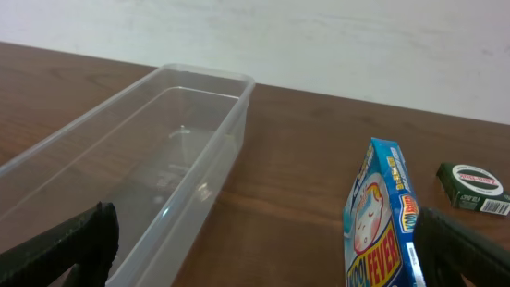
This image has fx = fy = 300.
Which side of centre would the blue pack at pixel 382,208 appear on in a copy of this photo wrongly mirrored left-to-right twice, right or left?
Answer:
right
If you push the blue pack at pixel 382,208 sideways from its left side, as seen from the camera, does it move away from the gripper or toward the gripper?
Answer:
away from the gripper
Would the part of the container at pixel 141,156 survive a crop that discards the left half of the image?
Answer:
no
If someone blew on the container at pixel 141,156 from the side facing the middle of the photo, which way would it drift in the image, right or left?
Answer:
left
